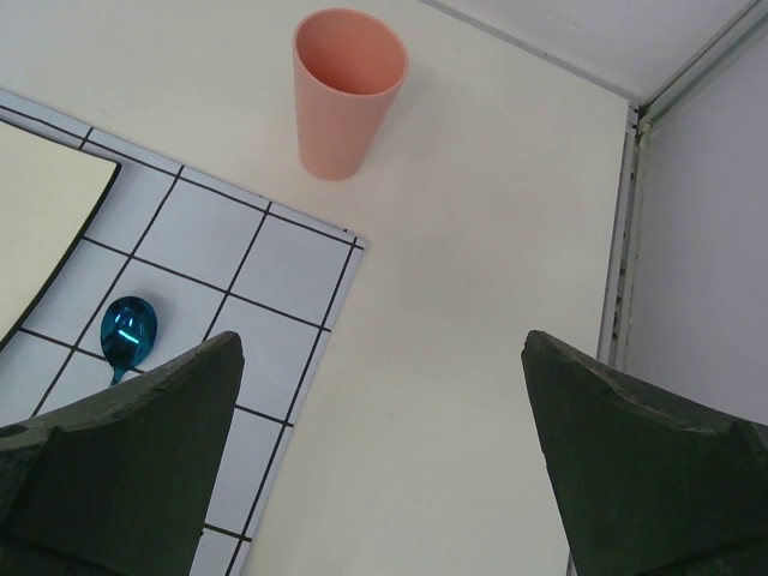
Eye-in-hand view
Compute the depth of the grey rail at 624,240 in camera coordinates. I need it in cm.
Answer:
54.2
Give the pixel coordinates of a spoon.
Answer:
129,333
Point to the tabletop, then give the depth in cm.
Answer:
481,240, 47.0 centimeters
